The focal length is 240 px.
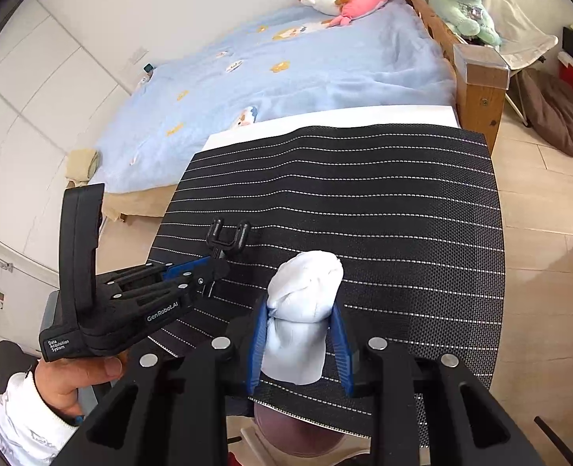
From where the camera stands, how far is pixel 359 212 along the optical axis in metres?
0.210

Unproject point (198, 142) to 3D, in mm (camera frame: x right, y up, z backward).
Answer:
(-222, 226, -551)

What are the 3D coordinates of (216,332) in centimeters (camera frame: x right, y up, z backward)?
(-7.0, -9.8, -22.0)

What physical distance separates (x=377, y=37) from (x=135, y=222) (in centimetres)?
159.7

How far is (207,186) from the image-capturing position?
33.1 centimetres

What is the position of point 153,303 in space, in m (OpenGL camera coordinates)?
(-0.087, -0.045, -0.137)

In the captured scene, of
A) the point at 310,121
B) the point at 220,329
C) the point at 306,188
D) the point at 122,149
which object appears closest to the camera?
the point at 220,329

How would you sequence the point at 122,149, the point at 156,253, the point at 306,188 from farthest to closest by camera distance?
the point at 122,149
the point at 156,253
the point at 306,188

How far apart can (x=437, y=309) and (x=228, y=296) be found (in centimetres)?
18.8

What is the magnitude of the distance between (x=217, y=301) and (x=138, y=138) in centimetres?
101.5

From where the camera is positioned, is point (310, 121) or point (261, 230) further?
point (310, 121)

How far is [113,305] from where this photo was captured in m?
0.127

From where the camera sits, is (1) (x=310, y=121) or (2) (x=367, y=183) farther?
(1) (x=310, y=121)

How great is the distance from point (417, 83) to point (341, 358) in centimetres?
38.7

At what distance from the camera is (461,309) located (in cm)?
13.8

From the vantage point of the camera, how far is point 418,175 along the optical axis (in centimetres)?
19.7

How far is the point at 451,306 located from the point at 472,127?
0.255 meters

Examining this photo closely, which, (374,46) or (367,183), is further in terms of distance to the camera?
(374,46)

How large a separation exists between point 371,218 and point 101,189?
205 millimetres

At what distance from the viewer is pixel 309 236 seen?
221 millimetres

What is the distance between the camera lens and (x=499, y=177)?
0.571 meters

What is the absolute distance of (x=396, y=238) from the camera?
0.184 m

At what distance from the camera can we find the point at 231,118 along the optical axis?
52.6cm
